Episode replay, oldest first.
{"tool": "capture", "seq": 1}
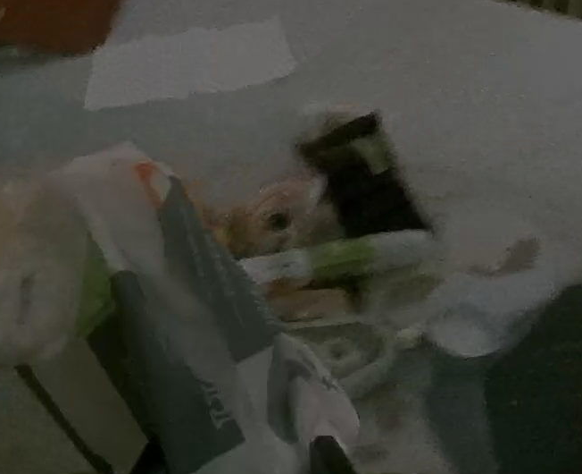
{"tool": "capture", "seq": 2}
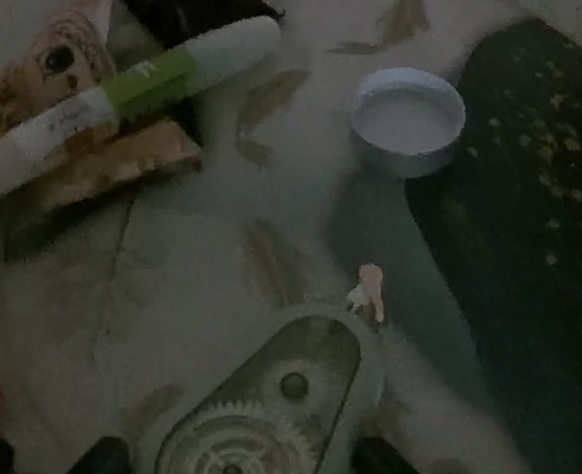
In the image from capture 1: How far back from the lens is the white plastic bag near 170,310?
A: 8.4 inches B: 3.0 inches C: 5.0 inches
C
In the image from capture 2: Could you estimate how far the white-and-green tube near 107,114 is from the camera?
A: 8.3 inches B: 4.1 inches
A
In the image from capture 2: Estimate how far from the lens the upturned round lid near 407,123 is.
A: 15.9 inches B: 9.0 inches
B
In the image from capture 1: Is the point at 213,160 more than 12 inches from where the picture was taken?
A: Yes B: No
A
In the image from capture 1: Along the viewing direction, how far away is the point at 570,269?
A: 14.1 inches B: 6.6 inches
A
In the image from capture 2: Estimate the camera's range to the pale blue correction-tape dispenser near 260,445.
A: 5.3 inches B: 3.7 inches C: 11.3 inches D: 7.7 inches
A
